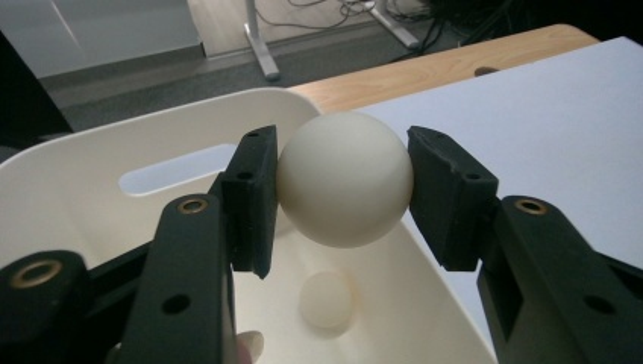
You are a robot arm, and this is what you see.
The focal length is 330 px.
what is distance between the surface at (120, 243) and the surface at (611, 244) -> 42.9 centimeters
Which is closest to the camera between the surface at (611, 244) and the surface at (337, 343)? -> the surface at (337, 343)
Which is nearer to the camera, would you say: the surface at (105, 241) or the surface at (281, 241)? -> the surface at (105, 241)
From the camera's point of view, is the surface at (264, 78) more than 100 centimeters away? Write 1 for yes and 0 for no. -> 1
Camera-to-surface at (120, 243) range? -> 24.2 centimeters
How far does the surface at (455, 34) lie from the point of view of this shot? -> 189.7 centimeters
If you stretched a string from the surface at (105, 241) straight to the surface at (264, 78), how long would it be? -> 150.6 centimeters
